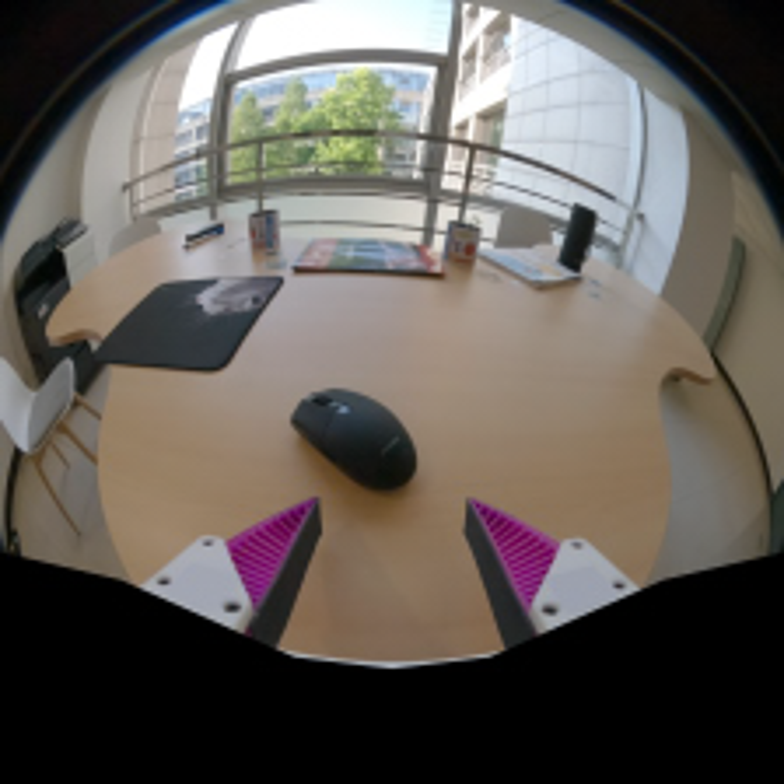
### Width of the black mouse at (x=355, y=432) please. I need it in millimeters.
52 millimeters.

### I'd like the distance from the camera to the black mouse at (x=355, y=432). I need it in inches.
8.5 inches.

